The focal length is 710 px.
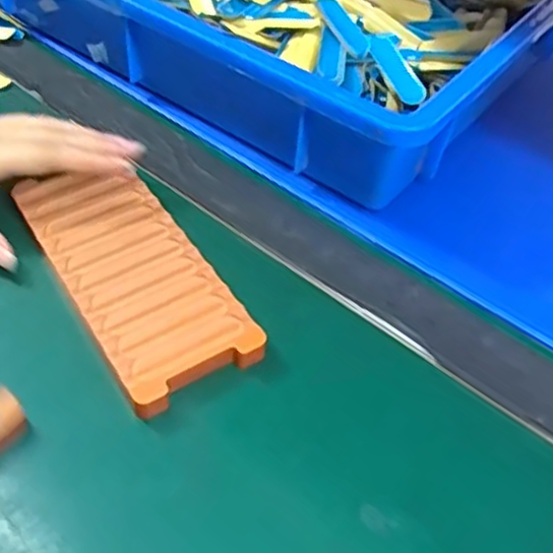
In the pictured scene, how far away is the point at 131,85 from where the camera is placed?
51.3cm

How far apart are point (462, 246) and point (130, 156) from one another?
0.203m

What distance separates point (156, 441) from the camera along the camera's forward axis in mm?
334

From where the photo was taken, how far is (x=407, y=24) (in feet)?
1.557

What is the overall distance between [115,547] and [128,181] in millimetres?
213

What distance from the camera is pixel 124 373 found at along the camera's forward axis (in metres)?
0.338

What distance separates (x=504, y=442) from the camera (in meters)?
0.345

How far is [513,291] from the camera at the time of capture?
1.363ft

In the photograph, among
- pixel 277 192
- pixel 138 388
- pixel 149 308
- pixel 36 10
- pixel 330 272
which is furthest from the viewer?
pixel 36 10

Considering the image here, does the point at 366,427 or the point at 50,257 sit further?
the point at 50,257

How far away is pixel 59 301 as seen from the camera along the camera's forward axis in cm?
36.8

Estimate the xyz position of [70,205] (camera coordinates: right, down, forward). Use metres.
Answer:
(-0.123, -0.042, 0.408)

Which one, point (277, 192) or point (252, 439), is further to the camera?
point (277, 192)

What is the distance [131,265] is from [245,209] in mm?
90

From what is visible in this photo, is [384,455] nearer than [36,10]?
Yes

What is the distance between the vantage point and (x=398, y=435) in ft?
1.129

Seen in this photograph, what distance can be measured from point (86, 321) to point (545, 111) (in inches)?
14.30

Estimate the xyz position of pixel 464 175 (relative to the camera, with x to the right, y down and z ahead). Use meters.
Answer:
(0.117, -0.065, 0.465)

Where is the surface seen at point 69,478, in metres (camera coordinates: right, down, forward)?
(-0.094, 0.092, 0.316)

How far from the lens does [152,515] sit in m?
0.310

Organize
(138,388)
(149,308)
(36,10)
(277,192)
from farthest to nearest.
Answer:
(36,10), (277,192), (149,308), (138,388)

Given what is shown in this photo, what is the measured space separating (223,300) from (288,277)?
3.7 centimetres

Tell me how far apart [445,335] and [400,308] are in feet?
0.087
